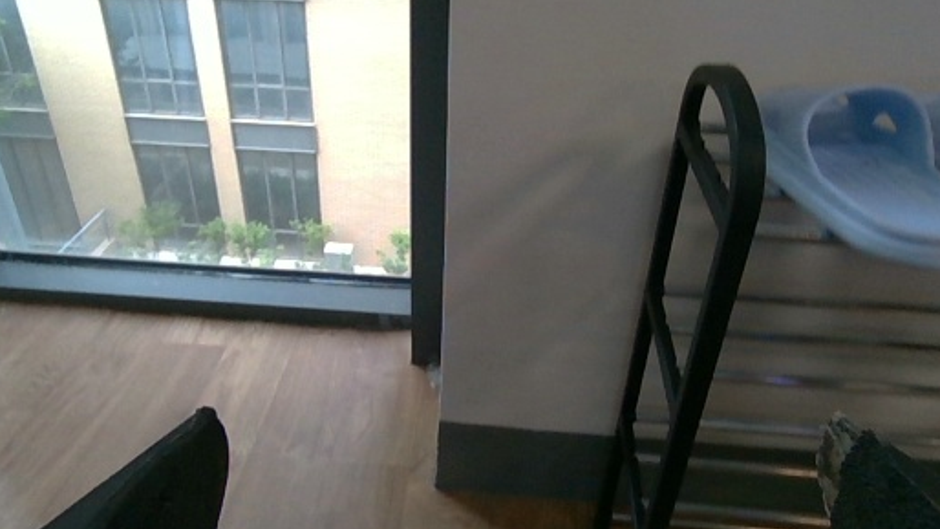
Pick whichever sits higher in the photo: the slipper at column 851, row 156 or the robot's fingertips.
the slipper at column 851, row 156
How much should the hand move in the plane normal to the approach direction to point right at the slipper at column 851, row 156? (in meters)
right: 0.243 m; down: 0.090 m
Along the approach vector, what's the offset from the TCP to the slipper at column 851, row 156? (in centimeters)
35.4 cm
